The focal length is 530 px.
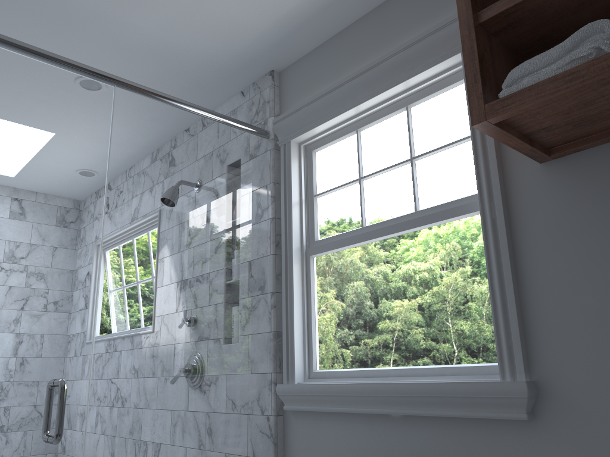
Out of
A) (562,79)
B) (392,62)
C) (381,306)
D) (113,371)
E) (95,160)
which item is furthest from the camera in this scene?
(381,306)

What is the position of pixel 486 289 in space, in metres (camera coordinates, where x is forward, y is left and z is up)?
(13.42, -4.61, -1.55)

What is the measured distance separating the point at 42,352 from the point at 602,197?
18.3ft

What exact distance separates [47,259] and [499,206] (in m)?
5.75

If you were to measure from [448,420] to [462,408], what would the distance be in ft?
0.27

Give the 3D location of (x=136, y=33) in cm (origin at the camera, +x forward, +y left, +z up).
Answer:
(220, 70, 81)

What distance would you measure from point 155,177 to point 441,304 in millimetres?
9418

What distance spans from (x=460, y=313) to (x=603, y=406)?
12729mm

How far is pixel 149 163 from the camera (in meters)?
6.54

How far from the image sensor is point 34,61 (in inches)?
220

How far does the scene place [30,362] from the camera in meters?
5.35

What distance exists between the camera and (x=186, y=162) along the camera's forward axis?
6447mm

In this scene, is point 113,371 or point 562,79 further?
point 113,371

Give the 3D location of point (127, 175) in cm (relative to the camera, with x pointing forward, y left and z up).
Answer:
(656, 221, 65)

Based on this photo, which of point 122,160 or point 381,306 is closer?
point 122,160

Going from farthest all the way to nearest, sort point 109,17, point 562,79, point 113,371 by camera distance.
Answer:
point 113,371, point 109,17, point 562,79

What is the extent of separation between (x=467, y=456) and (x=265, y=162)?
534 centimetres

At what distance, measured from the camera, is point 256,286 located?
5.56 metres

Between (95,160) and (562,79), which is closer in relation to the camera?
(562,79)

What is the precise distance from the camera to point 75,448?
4951 millimetres

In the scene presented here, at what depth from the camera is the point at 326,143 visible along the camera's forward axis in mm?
2266

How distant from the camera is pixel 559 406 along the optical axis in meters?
1.32

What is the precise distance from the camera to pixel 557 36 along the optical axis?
53.1 inches
